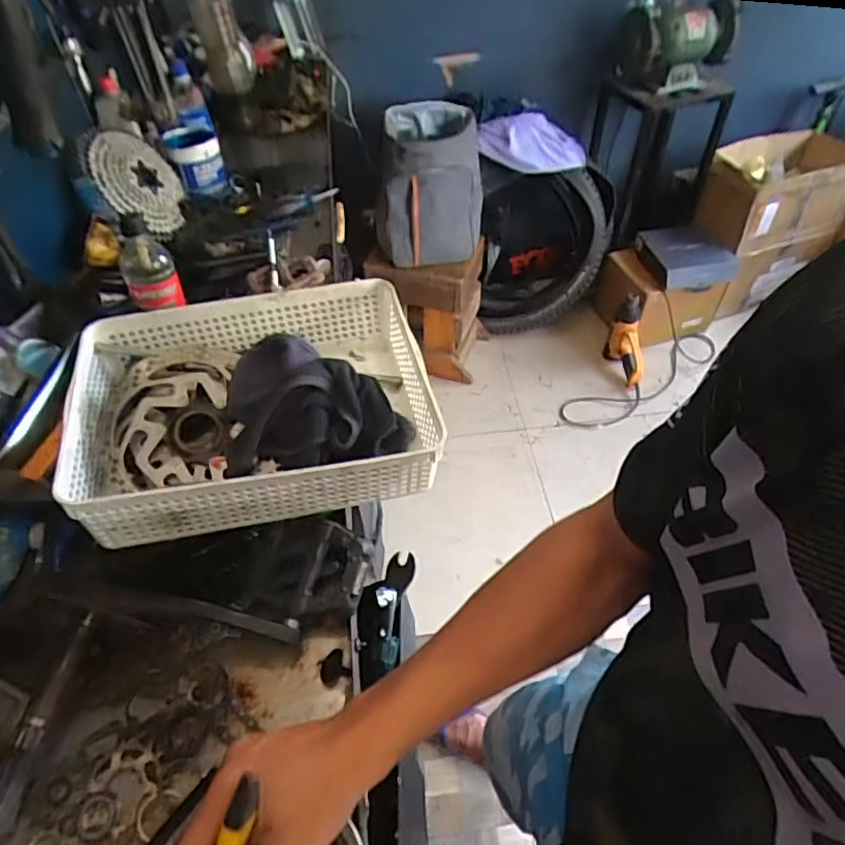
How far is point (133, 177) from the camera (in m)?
1.00
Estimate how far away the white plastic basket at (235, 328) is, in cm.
59.1
